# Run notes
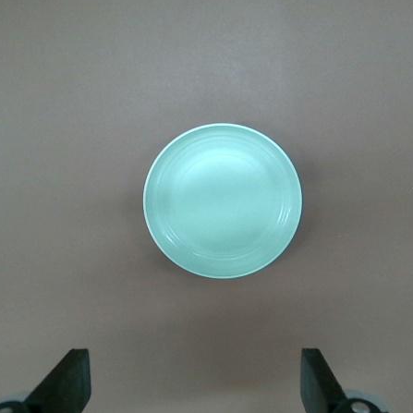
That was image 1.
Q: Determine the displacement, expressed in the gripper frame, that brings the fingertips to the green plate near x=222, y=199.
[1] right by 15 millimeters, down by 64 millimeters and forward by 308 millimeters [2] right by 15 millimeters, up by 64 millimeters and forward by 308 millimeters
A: 2
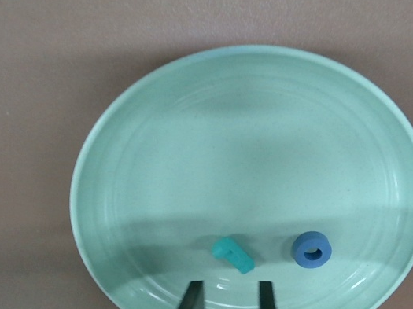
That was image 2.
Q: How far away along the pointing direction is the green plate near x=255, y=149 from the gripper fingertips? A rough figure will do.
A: 14 millimeters
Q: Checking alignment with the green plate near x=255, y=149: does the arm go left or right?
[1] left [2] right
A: 2
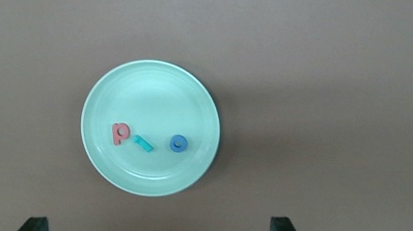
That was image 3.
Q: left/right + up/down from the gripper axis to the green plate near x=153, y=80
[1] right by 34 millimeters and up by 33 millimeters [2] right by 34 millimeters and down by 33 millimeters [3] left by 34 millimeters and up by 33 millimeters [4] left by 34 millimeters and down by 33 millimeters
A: 3
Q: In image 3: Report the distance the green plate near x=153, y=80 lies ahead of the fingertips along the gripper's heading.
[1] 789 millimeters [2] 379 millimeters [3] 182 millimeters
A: 2
